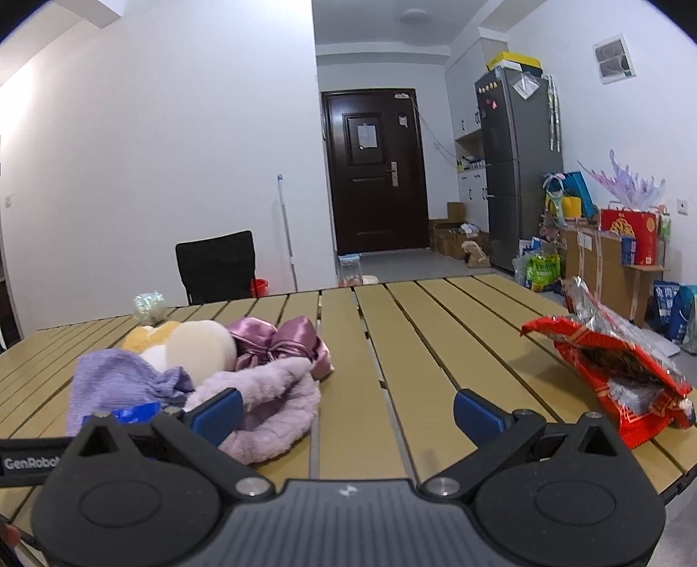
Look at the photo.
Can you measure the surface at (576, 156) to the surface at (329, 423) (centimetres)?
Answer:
Roughly 281.9 cm.
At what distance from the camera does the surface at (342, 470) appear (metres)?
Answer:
Roughly 0.187 m.
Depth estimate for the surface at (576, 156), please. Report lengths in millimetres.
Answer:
Roughly 1893 mm.
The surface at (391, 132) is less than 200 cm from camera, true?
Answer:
Nope.
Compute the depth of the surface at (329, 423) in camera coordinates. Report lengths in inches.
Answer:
Roughly 9.3 in.
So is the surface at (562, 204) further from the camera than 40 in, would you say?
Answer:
Yep.
